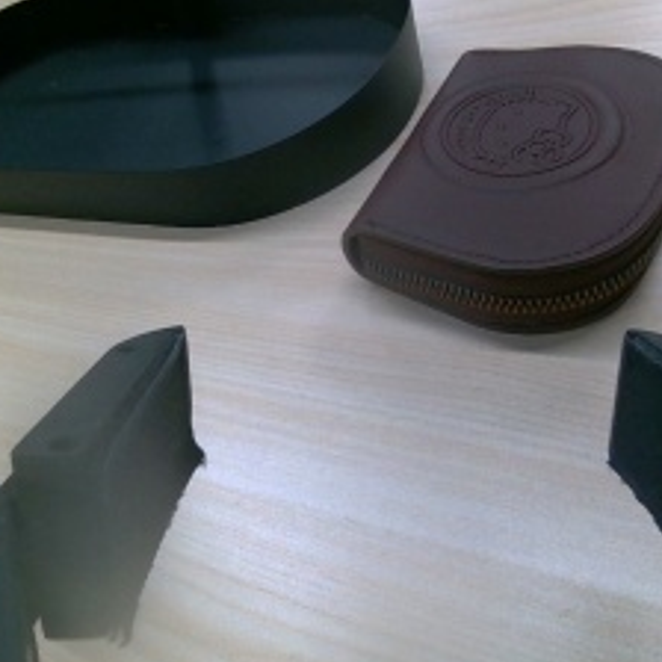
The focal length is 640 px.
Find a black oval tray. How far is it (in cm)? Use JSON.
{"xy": [164, 99], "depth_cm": 32.0}
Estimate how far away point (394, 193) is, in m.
0.195
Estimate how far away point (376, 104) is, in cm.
23.9
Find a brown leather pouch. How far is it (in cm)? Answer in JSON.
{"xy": [509, 226], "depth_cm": 17.5}
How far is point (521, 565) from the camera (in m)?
0.149
